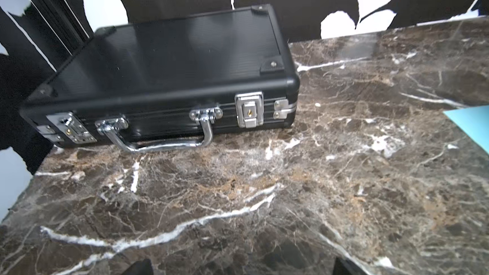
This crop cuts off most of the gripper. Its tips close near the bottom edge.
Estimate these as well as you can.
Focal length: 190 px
Cam view up-or-down from the gripper axis for the black case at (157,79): Up
fingers to the black case forward along the approach axis: 0.153 meters
the black case offset left or right of the gripper: 0.091 meters to the left
